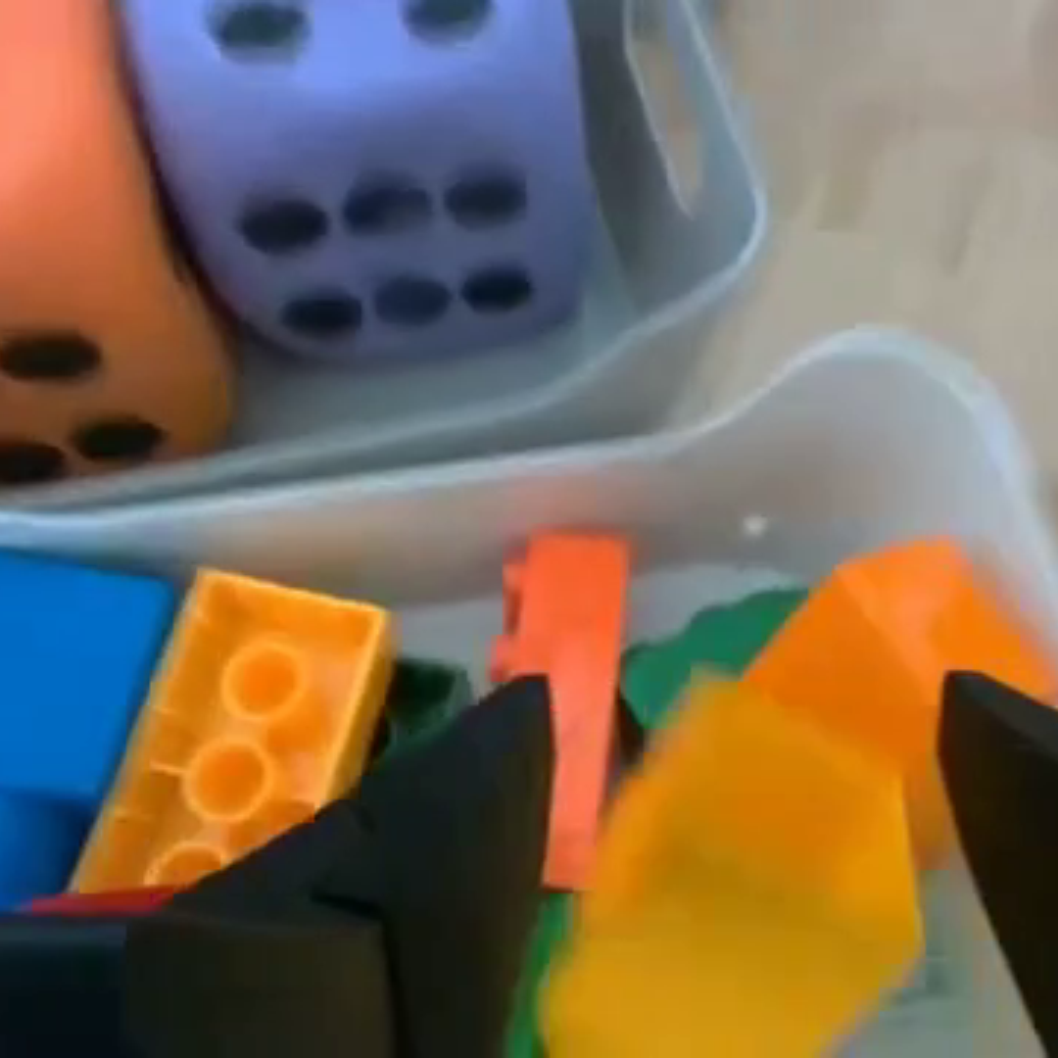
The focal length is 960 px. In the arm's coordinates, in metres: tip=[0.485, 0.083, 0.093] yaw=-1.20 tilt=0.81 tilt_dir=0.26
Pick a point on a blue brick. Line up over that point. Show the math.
Blue brick: at (13, 706)
Spot straight below the gripper: (709, 748)
Gap right in the image ≈ -0.100 m
Gap up in the image ≈ 0.008 m
Image right, in the arm's axes = (cos(yaw), sin(yaw)) = (cos(-1.20), sin(-1.20)) = (0.362, -0.932)
Image up, in the arm's axes = (-sin(yaw), cos(yaw)) = (0.932, 0.362)
Move = gap right × image right + gap up × image up = -0.100 × (0.362, -0.932) + 0.008 × (0.932, 0.362) = (-0.029, 0.096) m
Goal = tip + move = (0.485, 0.083) + (-0.029, 0.096) = (0.456, 0.179) m
Length of the move = √((-0.029)² + 0.096²) = 0.100 m
Already lined up (within 0.02 m)? 0.100 ≥ 0.02, so no
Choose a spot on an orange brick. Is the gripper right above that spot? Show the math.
Orange brick: at (242, 727)
Spot straight below the gripper: (709, 748)
Gap right in the image ≈ -0.070 m
Gap up in the image ≈ 0.009 m
Image right, in the arm's axes = (cos(yaw), sin(yaw)) = (cos(-1.20), sin(-1.20)) = (0.362, -0.932)
Image up, in the arm's axes = (-sin(yaw), cos(yaw)) = (0.932, 0.362)
Move = gap right × image right + gap up × image up = -0.070 × (0.362, -0.932) + 0.009 × (0.932, 0.362) = (-0.017, 0.068) m
Goal = tip + move = (0.485, 0.083) + (-0.017, 0.068) = (0.468, 0.151) m
Length of the move = √((-0.017)² + 0.068²) = 0.070 m
Lined up (within 0.02 m)? 0.070 ≥ 0.02, so no
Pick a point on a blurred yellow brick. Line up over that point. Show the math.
Blurred yellow brick: at (739, 883)
Spot straight below the gripper: (709, 748)
Gap right in the image ≈ 0.004 m
Gap up in the image ≈ -0.017 m
Image right, in the arm's axes = (cos(yaw), sin(yaw)) = (cos(-1.20), sin(-1.20)) = (0.362, -0.932)
Image up, in the arm's axes = (-sin(yaw), cos(yaw)) = (0.932, 0.362)
Move = gap right × image right + gap up × image up = 0.004 × (0.362, -0.932) + (-0.017) × (0.932, 0.362) = (-0.014, -0.010) m
Goal = tip + move = (0.485, 0.083) + (-0.014, -0.010) = (0.471, 0.073) m
Length of the move = √((-0.014)² + (-0.010)²) = 0.017 m
Already lined up (within 0.02 m)? 0.017 < 0.02, so yes
